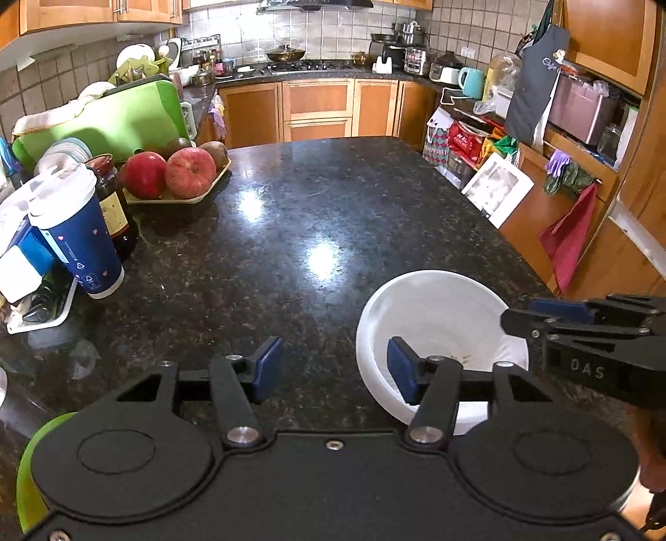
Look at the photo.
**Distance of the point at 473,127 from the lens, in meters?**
1.813

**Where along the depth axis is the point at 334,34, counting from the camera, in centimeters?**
235.4

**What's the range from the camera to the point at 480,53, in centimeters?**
176.0

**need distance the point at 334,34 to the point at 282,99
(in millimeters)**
997

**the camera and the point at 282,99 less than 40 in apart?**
No.

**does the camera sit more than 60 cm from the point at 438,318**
No.

